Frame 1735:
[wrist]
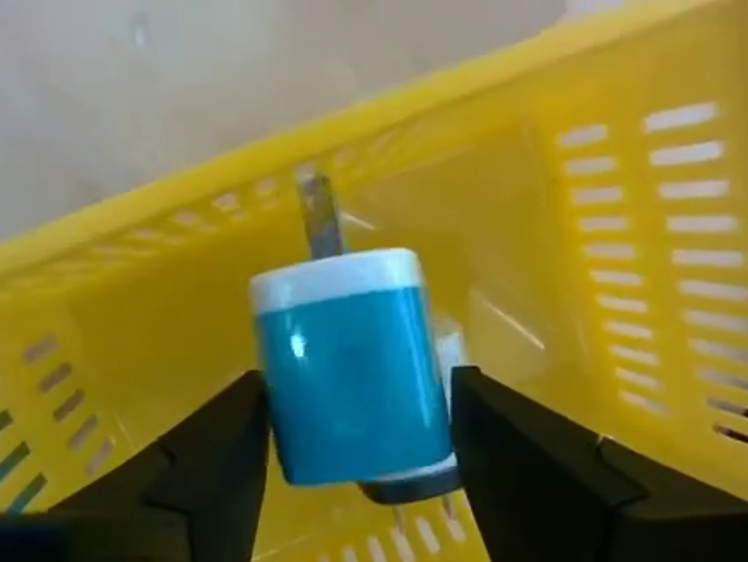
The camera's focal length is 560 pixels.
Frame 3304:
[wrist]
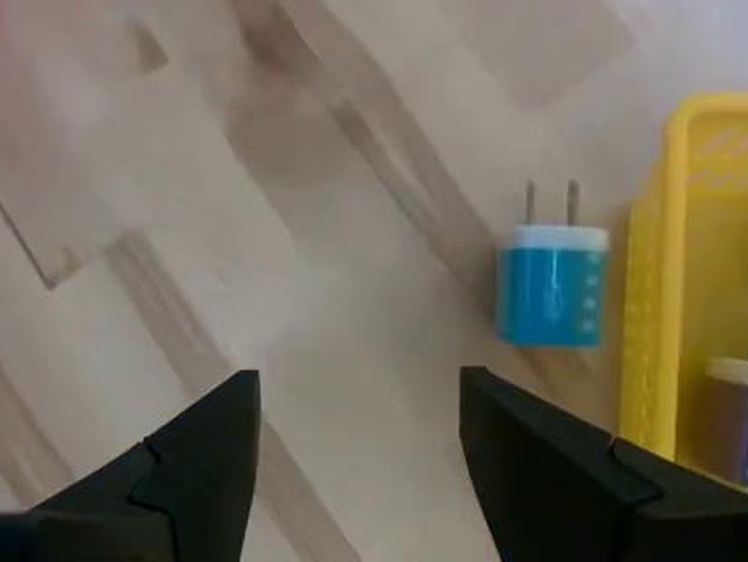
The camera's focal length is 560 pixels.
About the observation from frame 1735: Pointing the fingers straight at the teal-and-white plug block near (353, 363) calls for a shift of 0.5 cm to the left and 1.5 cm up.
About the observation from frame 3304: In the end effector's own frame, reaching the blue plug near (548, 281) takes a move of 5.6 cm to the right, 0.5 cm up and 5.8 cm forward.
